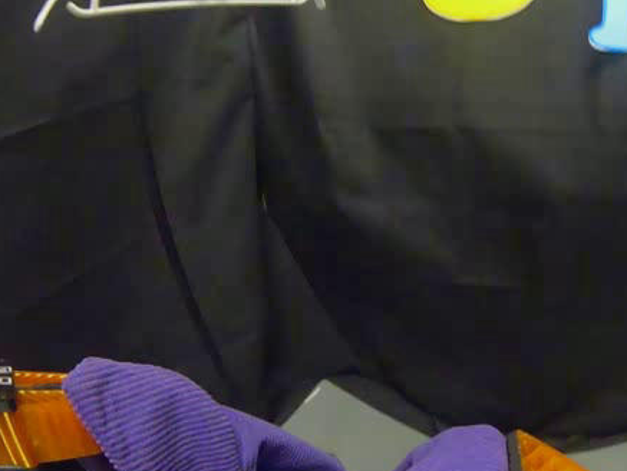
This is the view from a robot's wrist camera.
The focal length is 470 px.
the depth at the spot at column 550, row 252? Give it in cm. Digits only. 88.3
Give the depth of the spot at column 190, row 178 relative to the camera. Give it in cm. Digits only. 126.3
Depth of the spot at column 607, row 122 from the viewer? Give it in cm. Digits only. 73.0
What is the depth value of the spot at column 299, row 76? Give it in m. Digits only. 1.130
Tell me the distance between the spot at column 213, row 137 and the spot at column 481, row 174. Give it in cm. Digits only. 75.4
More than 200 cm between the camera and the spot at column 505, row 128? no
